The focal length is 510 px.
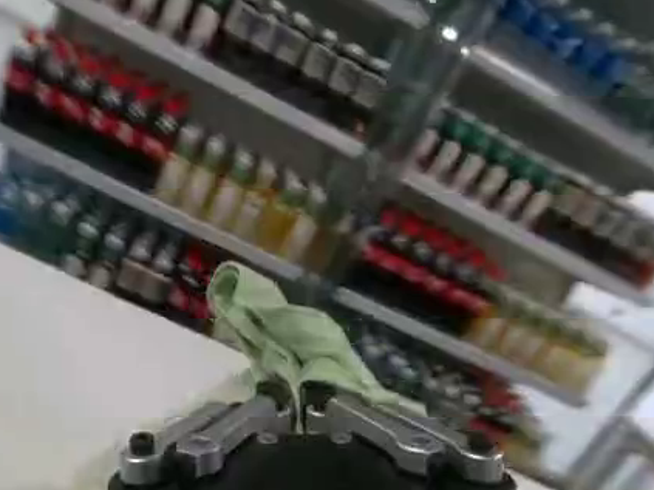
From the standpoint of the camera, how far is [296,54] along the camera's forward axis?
127.2cm

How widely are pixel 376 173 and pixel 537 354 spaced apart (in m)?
0.77

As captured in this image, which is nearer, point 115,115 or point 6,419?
point 6,419

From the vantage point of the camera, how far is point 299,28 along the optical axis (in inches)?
49.96

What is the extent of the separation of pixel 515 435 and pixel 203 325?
1.01m

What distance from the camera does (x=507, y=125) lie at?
165.1 centimetres

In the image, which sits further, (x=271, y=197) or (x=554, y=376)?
(x=554, y=376)

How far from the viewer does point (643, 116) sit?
1501mm

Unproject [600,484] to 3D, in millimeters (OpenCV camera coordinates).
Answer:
(753, 667, 1487)

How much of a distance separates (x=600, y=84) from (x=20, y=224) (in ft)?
5.11

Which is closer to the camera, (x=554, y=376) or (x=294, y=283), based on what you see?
(x=294, y=283)

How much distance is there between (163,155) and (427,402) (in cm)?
102.5

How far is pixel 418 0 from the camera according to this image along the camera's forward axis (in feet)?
4.32

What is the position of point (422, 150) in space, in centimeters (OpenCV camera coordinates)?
(24.5, -24.6, 138.9)

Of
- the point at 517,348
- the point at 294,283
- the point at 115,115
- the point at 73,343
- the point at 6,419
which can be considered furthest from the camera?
the point at 517,348

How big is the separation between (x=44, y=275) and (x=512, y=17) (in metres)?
1.29

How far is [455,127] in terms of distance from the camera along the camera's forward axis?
139.8cm

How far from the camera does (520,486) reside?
2.394 ft

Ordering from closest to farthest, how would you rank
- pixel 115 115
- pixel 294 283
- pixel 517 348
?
pixel 115 115 < pixel 294 283 < pixel 517 348

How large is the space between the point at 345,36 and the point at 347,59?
234 mm

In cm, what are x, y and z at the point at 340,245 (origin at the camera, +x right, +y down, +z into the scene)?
(2.9, 0.1, 126.8)

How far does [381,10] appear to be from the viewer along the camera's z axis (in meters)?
1.31

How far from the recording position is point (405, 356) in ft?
5.28
